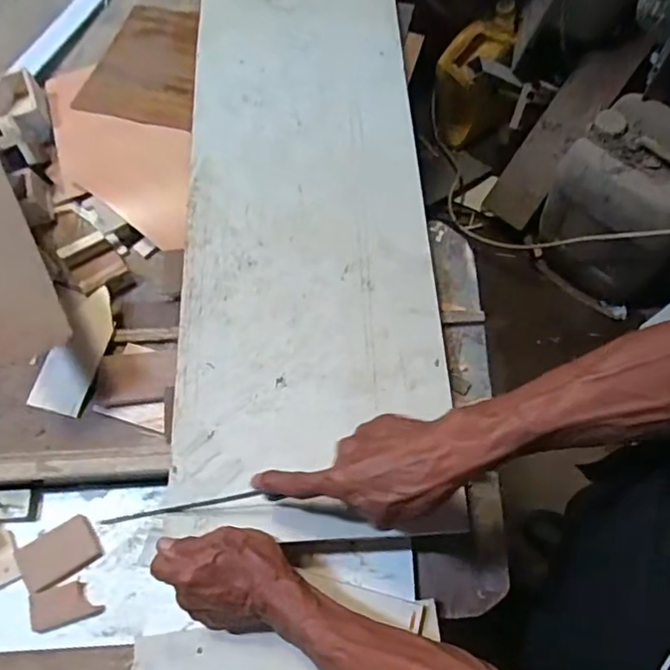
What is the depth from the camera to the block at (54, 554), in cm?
53.3
